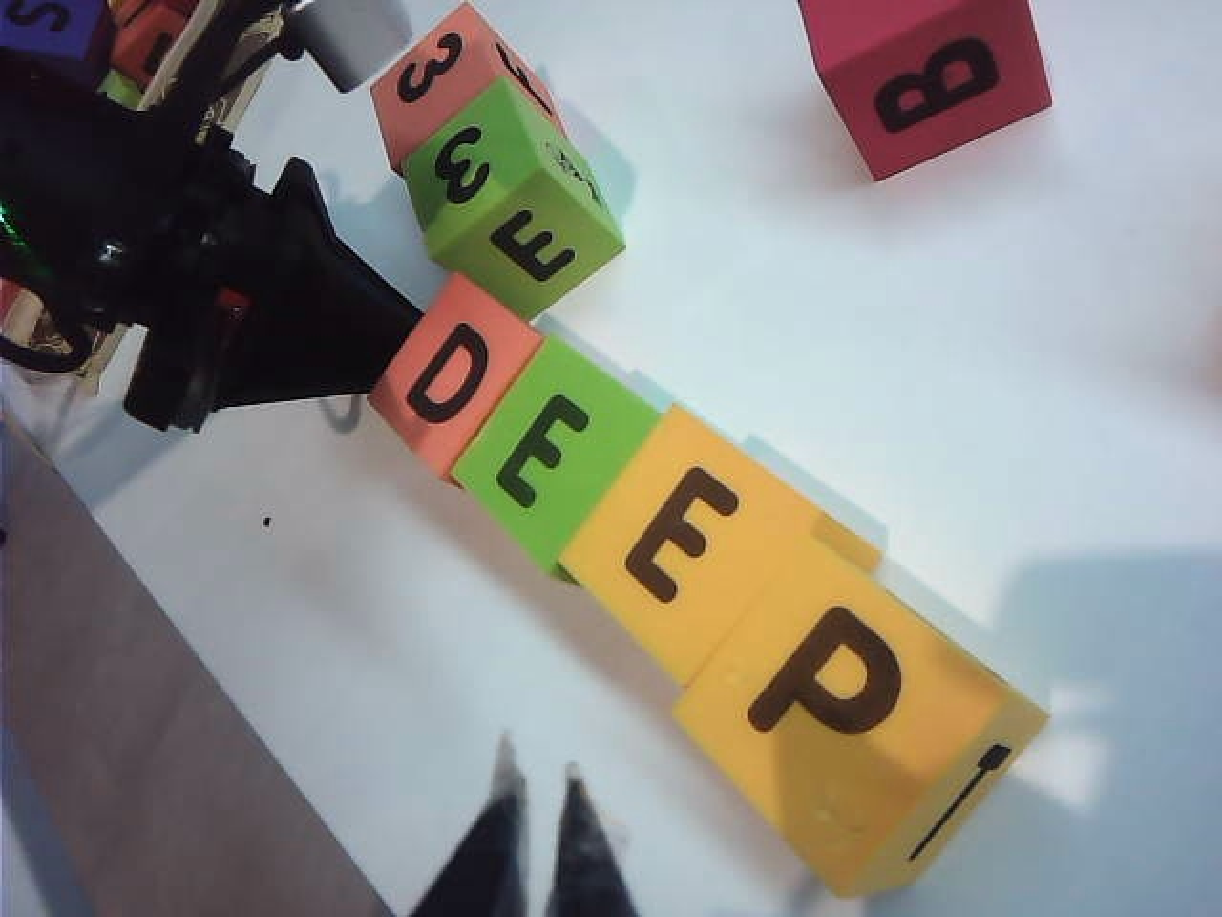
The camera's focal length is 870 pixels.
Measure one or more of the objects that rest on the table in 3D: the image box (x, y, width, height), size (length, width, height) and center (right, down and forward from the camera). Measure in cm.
- yellow letter block: [674, 539, 372, 357], [5.2, 5.0, 5.1], [5.7, 5.7, 19.2] cm

